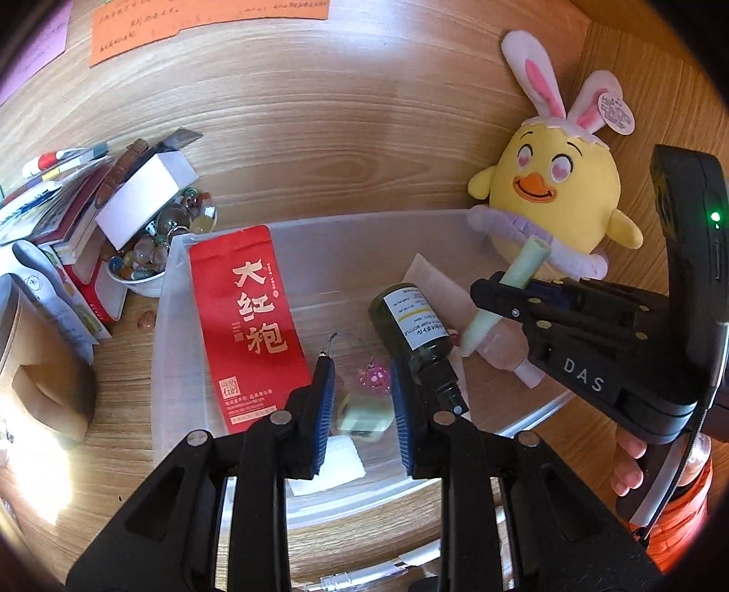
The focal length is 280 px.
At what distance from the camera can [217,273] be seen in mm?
149

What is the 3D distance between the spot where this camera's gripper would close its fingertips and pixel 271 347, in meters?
0.05

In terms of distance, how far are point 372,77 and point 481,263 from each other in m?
0.20

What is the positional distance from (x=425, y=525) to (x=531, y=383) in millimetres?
132

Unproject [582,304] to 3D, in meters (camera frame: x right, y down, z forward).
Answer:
(0.128, 0.006, 0.128)

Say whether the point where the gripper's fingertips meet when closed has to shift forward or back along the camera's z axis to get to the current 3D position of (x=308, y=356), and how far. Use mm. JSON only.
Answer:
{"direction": "forward", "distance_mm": 60}

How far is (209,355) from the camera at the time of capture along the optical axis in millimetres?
135

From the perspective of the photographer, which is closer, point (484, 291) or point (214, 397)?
point (214, 397)

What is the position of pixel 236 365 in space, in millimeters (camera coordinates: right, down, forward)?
(-69, 38, 137)

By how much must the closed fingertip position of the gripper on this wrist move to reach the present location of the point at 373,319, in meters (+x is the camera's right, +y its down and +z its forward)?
(0.006, -0.018, 0.052)

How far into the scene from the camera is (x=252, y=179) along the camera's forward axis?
0.768 ft

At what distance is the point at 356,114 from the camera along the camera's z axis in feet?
0.72

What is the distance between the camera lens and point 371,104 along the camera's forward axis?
214 millimetres

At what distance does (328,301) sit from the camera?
0.728 ft

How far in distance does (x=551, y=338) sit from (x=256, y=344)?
0.476 feet

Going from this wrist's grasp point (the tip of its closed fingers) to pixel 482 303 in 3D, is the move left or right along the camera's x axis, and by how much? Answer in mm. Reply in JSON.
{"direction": "right", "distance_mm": 73}

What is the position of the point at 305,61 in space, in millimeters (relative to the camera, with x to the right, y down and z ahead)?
(-49, -191, 167)

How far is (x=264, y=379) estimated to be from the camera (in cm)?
13.7

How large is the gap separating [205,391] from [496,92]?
0.37 meters

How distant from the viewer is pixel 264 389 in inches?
5.31

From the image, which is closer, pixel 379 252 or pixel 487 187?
pixel 379 252

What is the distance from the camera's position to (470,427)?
7.1cm

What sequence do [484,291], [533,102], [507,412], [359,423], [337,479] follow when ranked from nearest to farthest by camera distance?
[337,479], [359,423], [484,291], [507,412], [533,102]

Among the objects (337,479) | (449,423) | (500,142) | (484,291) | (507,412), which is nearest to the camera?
(449,423)

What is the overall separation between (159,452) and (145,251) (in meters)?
0.15

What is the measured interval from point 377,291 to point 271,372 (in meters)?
0.12

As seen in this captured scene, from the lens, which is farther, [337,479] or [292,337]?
[292,337]
